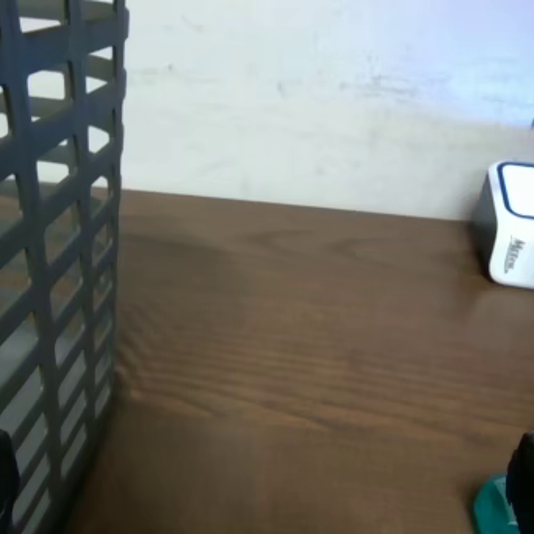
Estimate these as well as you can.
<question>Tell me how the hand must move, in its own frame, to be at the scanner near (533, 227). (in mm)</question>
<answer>246 mm right; 83 mm down; 361 mm forward</answer>
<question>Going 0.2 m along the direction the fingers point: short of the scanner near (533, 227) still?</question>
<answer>yes</answer>
